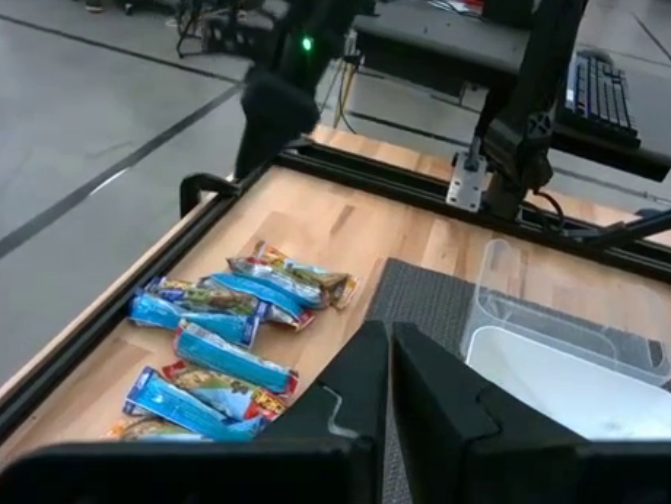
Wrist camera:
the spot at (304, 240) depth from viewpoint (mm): 626
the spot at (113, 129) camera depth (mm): 2375
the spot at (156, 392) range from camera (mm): 403
